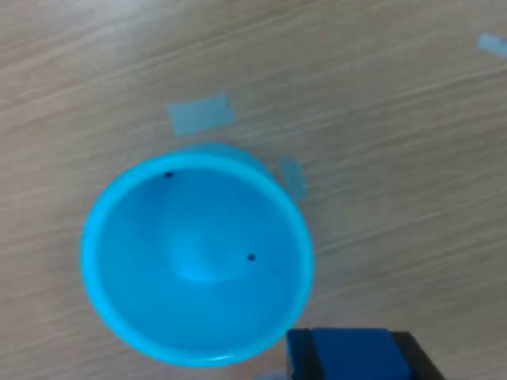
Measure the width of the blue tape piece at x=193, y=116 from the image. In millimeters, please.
16 mm
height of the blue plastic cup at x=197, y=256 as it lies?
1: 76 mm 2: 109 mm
1
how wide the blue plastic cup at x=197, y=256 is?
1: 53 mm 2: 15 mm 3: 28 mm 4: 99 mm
4
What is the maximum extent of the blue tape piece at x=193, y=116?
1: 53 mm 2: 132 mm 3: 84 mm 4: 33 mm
4
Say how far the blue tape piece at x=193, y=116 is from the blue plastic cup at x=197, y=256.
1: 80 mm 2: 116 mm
1
